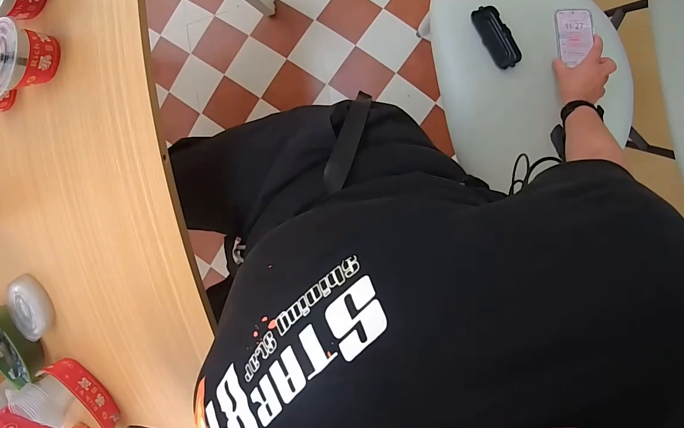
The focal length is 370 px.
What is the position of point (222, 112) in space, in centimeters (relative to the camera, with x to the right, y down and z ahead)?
(-36.5, -31.1, 104.2)

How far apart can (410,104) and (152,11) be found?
882 millimetres

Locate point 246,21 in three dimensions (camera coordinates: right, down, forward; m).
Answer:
(-0.281, -0.568, 0.944)

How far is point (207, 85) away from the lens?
3.342 feet

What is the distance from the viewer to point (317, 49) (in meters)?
0.964

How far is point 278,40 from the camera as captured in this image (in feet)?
3.169

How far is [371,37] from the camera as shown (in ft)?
3.094

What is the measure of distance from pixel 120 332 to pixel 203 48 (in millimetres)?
886

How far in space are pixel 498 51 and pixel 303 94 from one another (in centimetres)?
62.1

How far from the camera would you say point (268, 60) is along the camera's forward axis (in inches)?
38.77

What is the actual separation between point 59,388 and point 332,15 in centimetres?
109.8

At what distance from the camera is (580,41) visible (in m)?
0.489

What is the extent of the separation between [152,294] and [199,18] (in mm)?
911

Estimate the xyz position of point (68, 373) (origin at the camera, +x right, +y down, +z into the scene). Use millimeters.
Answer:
(-443, 260, 425)

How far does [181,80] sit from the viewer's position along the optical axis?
101.6 centimetres

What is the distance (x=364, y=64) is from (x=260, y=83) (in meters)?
0.309

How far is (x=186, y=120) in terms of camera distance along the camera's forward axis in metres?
1.048

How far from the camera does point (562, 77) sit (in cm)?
49.7
